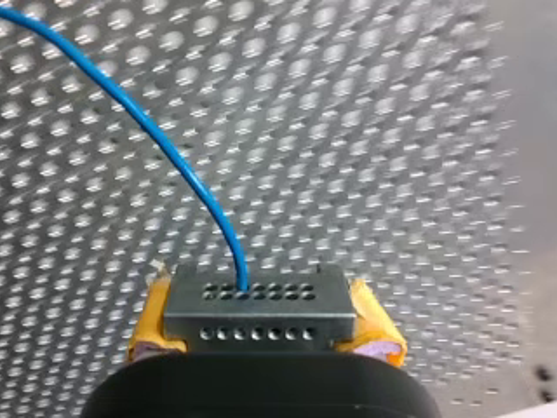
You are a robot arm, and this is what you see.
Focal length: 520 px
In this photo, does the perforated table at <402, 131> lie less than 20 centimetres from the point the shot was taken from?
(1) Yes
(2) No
2
